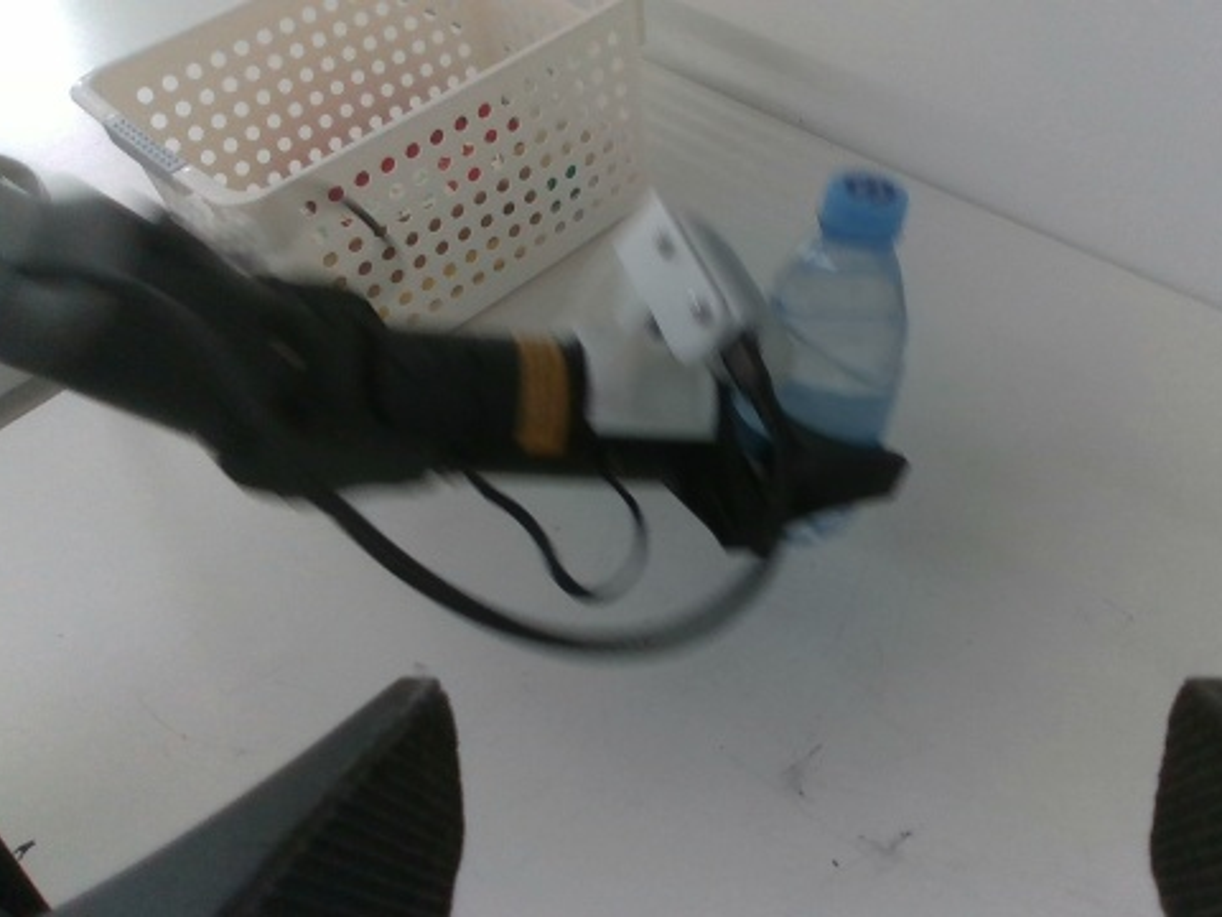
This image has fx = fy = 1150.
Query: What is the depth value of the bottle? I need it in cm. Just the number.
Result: 42.2
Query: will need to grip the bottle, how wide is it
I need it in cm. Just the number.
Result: 5.0
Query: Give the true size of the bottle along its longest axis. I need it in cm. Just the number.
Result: 10.1
